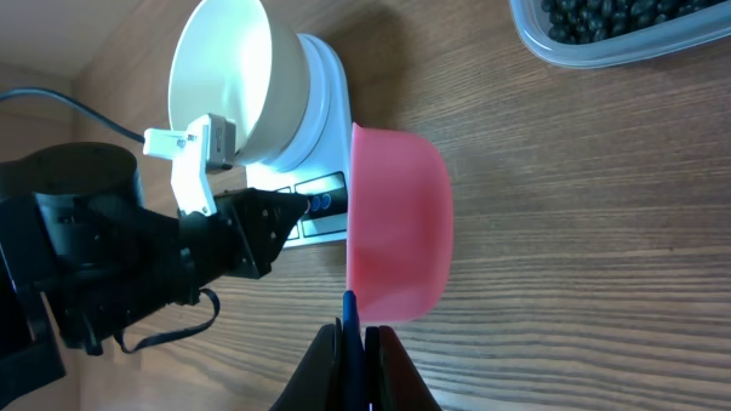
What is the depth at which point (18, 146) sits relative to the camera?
834 millimetres

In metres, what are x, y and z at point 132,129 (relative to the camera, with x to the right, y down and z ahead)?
(-0.427, -0.140, 0.709)

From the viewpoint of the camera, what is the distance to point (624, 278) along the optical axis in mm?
248

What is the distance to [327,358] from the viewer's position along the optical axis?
0.074 metres

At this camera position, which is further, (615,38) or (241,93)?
(241,93)

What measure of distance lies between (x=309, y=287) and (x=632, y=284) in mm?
287

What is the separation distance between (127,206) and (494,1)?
0.295 meters

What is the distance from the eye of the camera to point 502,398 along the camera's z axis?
0.293 m

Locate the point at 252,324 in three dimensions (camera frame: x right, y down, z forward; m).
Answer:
(-0.138, 0.145, 0.478)

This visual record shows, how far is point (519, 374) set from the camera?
286 millimetres

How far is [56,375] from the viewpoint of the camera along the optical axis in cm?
22.4

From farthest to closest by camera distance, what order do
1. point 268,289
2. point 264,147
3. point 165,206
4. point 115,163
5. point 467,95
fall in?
point 165,206
point 268,289
point 264,147
point 467,95
point 115,163

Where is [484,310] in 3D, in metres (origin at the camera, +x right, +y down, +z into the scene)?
(0.091, 0.081, 0.303)

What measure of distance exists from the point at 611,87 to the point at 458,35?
123mm

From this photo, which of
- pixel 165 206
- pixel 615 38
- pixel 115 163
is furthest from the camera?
pixel 165 206

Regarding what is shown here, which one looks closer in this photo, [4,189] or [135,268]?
[4,189]

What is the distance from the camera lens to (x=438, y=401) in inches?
12.80

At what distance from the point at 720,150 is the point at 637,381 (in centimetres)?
14.4

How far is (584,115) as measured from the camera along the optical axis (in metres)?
0.263

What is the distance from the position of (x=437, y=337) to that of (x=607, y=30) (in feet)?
0.803

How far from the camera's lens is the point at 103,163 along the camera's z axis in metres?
0.222

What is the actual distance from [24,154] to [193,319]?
2.077 ft

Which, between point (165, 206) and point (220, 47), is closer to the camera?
point (220, 47)
